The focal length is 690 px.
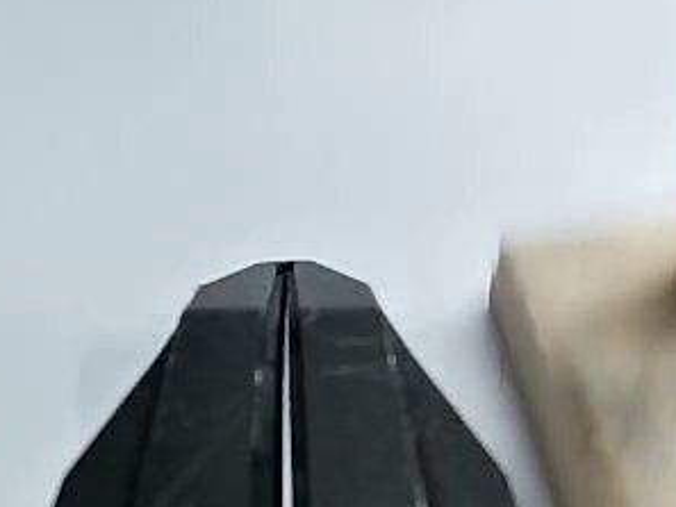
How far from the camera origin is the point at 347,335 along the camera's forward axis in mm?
75

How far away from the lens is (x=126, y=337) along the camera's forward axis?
17.5cm

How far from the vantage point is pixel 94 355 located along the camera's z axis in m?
0.173

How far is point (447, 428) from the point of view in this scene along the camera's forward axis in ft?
0.218

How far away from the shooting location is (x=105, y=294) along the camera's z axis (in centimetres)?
18.4

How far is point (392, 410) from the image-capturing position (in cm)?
6.7

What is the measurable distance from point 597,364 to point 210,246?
0.104m

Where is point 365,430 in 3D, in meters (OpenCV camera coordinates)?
(0.002, 0.016, 0.065)

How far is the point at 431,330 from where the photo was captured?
171 mm

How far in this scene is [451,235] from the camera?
0.615ft

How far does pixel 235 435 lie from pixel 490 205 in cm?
14.1

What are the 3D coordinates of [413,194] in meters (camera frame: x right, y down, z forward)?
(0.021, -0.017, 0.197)

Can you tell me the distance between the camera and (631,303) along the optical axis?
0.460ft

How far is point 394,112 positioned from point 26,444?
14.1 centimetres

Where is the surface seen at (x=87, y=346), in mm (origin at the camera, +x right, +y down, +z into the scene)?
(-65, 24, 174)

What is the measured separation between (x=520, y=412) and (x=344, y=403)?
0.330 feet
